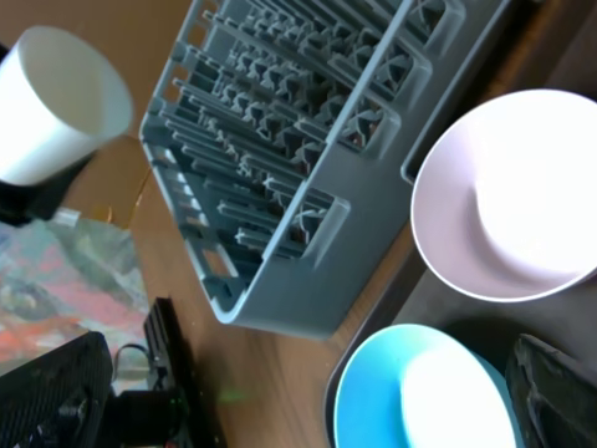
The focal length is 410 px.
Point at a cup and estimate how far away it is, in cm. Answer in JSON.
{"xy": [54, 111], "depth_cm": 21.2}
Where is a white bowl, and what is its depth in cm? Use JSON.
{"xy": [526, 192], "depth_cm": 25.4}
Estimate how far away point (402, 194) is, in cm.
31.1
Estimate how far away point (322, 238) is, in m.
0.306
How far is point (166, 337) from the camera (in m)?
0.568
